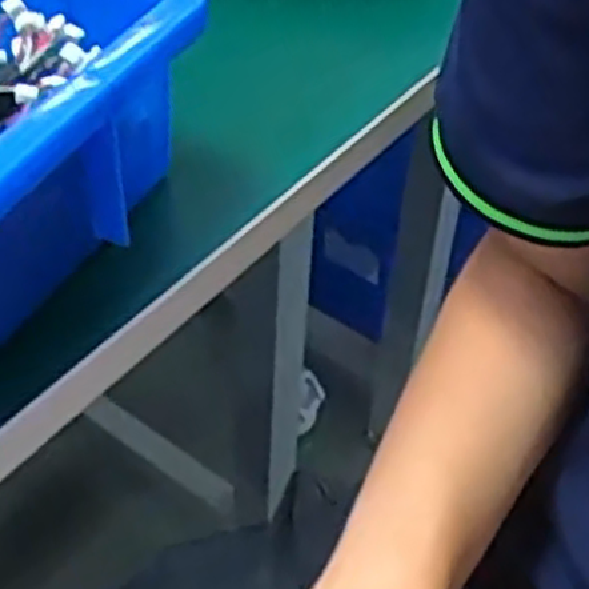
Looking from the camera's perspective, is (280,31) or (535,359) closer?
(535,359)

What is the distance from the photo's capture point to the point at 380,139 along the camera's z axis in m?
0.413

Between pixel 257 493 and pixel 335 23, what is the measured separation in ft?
1.816

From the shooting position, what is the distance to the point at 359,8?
470 mm

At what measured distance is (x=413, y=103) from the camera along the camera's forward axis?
16.74 inches

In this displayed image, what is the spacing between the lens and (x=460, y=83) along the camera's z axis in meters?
0.340

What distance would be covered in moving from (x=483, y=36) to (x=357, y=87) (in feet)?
0.418

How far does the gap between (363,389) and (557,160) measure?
2.521ft

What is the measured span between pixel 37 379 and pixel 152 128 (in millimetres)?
96

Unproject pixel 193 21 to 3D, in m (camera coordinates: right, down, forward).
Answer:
(-0.033, -0.089, 0.327)

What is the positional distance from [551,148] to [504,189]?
0.078 feet

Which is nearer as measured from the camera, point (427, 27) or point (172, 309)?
point (172, 309)

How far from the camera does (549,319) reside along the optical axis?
0.396 meters

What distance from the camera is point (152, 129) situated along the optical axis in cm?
34.9

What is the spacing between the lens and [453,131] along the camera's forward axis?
0.353 meters

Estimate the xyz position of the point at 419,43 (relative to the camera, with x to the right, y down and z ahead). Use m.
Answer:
(0.058, -0.117, 0.463)

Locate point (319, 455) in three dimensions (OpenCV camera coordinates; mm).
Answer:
(26, 166, 1069)

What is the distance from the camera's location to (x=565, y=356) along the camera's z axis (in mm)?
388

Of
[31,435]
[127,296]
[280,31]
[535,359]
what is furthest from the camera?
[280,31]

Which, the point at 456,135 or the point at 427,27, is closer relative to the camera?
the point at 456,135

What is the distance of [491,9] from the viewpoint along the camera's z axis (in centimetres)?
32.4

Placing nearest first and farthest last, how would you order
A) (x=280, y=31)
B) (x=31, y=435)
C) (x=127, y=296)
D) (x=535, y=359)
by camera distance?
(x=31, y=435) < (x=127, y=296) < (x=535, y=359) < (x=280, y=31)

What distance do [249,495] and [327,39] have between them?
557 millimetres
